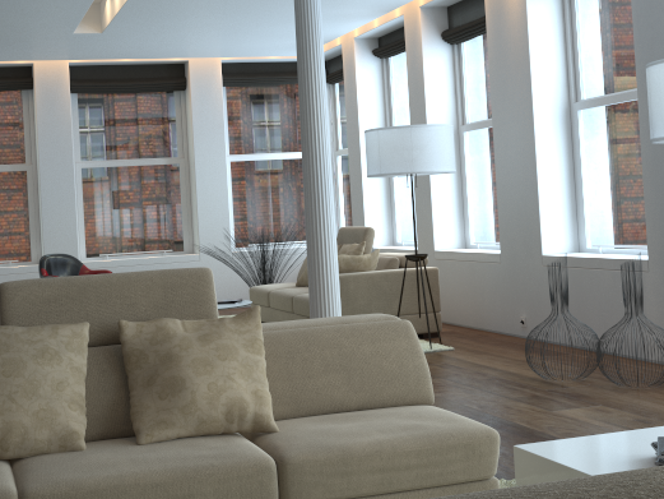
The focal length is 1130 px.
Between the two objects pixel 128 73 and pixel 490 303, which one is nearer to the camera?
pixel 490 303

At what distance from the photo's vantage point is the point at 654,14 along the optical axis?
7.24 meters

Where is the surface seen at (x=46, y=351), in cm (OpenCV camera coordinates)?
(-97, 34, 382)

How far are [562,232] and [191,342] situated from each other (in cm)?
545

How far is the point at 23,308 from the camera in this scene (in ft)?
13.1

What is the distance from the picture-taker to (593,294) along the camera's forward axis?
8.20 m

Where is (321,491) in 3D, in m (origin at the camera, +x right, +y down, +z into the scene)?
(-0.03, 0.76, 3.61)

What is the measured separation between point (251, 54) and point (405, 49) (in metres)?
2.72

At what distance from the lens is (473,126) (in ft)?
34.6

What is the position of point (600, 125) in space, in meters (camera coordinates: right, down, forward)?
(2.02, -0.93, 8.53)

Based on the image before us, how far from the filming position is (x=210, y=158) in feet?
44.3

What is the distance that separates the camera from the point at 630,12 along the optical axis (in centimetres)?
812

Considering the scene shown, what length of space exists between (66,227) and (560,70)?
6459 mm

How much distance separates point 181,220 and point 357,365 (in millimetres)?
9712

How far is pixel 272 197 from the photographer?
14098mm

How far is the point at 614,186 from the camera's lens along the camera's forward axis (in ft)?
27.6

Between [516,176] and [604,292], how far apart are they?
147cm

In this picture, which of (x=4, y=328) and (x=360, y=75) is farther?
(x=360, y=75)

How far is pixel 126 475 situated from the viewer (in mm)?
3441

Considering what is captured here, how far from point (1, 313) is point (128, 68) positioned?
9813 millimetres

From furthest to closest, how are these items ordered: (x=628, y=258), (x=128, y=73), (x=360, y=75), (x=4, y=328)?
(x=128, y=73) → (x=360, y=75) → (x=628, y=258) → (x=4, y=328)

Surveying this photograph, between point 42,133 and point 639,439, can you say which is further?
point 42,133

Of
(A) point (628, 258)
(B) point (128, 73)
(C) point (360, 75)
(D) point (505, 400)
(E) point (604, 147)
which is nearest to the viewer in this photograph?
(D) point (505, 400)
